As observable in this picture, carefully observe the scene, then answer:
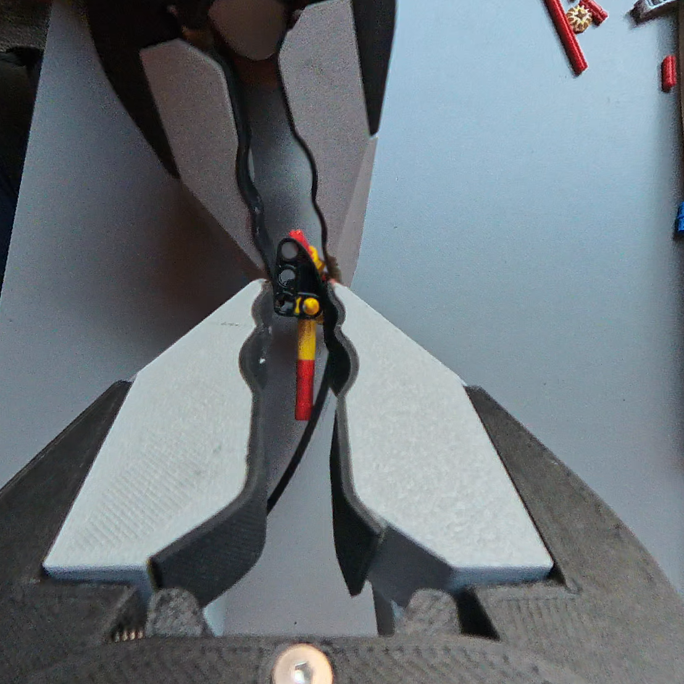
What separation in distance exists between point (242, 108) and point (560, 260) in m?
0.165

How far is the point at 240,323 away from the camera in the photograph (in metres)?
0.112

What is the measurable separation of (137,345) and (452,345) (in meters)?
0.148

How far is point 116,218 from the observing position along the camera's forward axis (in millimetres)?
230

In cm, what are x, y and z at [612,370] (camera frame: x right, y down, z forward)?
(12.5, 1.3, 24.6)

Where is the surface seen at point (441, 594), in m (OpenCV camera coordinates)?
(0.012, 0.031, 0.062)

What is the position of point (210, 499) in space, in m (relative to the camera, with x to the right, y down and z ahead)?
(-0.020, 0.023, 0.071)

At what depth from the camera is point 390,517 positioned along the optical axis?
0.233 ft

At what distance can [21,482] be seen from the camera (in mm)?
71

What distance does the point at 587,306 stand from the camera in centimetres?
24.7

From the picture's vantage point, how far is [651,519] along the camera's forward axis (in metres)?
0.241

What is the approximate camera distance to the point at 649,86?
10.26 inches

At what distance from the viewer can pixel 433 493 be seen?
7.6 centimetres

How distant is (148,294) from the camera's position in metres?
0.228
